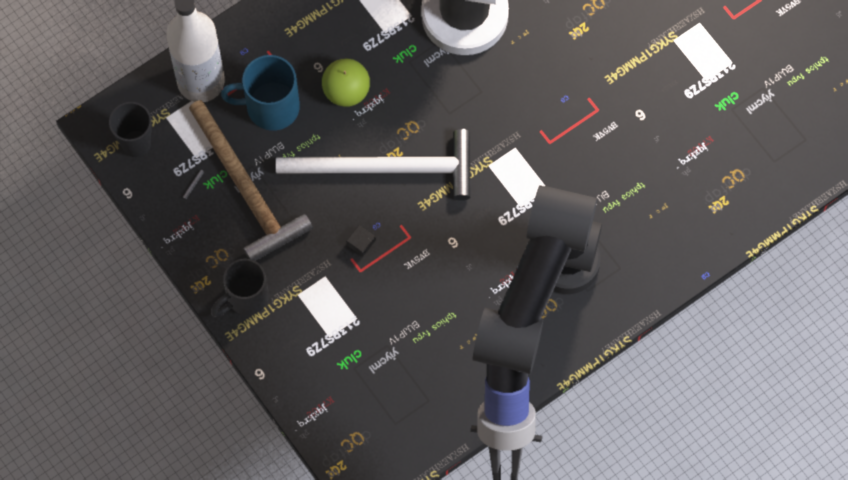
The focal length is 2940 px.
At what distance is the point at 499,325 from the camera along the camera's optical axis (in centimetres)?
406.4

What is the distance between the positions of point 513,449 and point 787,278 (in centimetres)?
125.4

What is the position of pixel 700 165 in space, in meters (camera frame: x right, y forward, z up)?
(0.436, 4.637, 0.118)

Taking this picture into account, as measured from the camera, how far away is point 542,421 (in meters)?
5.19

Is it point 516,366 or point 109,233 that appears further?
point 109,233

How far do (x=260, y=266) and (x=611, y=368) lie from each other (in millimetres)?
946

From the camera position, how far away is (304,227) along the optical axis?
15.039 ft

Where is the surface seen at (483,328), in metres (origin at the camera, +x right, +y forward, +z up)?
(0.082, 4.063, -0.122)

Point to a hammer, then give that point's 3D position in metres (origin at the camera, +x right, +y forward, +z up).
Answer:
(394,165), at (-0.046, 4.616, 0.117)

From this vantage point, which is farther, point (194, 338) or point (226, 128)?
point (194, 338)

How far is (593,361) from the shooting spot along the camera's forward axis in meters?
4.53

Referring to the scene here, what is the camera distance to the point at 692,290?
179.79 inches

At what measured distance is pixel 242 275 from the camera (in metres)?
4.57

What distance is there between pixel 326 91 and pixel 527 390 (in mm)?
737

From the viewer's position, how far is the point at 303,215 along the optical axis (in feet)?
15.06

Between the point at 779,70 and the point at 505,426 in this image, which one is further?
the point at 779,70

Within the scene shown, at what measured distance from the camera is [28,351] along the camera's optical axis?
5246 millimetres

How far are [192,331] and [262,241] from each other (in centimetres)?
71.9
